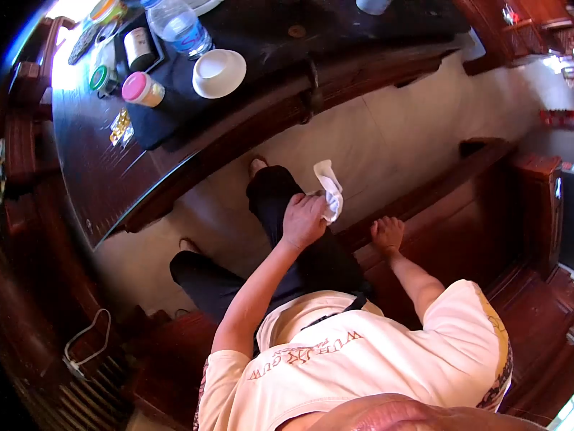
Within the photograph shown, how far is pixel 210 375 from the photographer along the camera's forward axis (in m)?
0.240

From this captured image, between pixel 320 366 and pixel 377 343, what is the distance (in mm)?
68

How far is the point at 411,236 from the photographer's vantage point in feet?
2.018

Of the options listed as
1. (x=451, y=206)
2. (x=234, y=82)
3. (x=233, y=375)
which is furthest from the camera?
(x=451, y=206)

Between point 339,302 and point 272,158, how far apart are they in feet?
2.485

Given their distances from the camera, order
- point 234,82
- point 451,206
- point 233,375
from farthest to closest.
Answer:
point 451,206 → point 234,82 → point 233,375

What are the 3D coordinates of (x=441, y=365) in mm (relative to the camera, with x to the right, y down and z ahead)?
(132, 133, 124)

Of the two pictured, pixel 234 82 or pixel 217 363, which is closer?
pixel 217 363

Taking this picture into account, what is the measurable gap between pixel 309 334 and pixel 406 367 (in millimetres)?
180

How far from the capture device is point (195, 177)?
0.660m

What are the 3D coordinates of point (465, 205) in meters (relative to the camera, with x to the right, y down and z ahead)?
(0.637, -0.045, 0.603)

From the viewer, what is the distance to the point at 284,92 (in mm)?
394

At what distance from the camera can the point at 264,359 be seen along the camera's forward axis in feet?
0.872

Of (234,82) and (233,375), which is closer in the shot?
(233,375)

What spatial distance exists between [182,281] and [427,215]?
2.581 feet

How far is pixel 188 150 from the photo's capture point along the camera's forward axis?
417 mm

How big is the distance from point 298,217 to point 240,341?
26.2 centimetres

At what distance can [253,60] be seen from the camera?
0.335 meters

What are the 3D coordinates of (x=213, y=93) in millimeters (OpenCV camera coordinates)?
(-139, -222, 345)

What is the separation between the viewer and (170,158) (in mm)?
408

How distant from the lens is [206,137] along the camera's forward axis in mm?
415

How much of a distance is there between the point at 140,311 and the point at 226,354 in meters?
1.376
